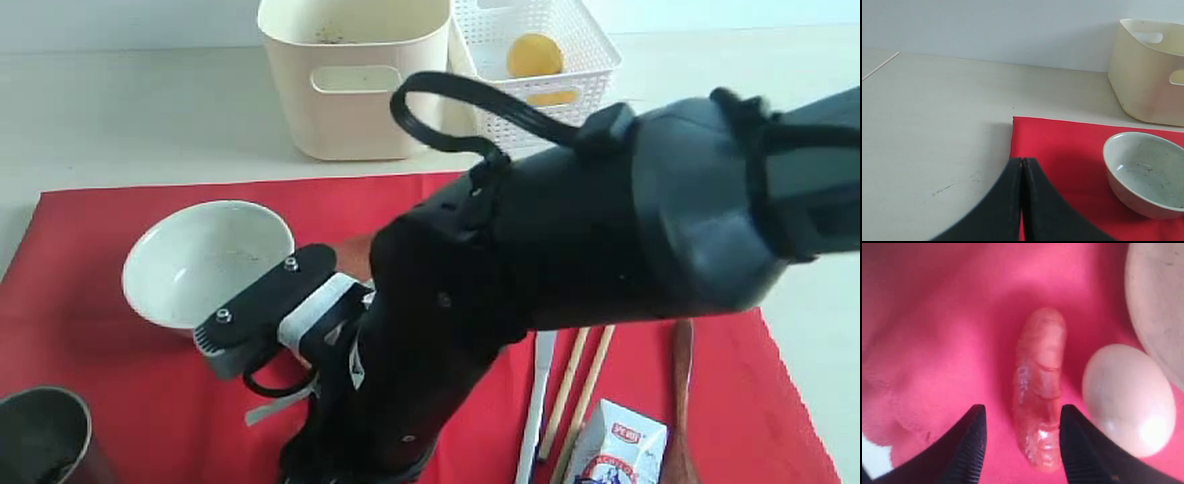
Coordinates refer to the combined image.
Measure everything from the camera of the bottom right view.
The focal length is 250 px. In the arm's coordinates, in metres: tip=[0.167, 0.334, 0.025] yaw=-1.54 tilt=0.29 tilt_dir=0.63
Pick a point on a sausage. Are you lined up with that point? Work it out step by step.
Sausage: at (1039, 368)
Going straight down, the gripper lands at: (1029, 411)
Offset right in the image ≈ 0.004 m
Offset up in the image ≈ 0.024 m
Image right, in the arm's axes = (cos(yaw), sin(yaw)) = (cos(-1.54), sin(-1.54)) = (0.031, -1.000)
Image up, in the arm's axes = (-sin(yaw), cos(yaw)) = (1.000, 0.031)
Move = offset right * image right + offset up * image up = 0.004 * (0.031, -1.000) + 0.024 * (1.000, 0.031) = (0.024, -0.003) m
New position = tip + move = (0.167, 0.334) + (0.024, -0.003) = (0.191, 0.331) m
Length of the move = sqrt(0.024^2 + (-0.003)^2) = 0.024 m
Lined up (within 0.02 m)? 0.024 >= 0.02, so no
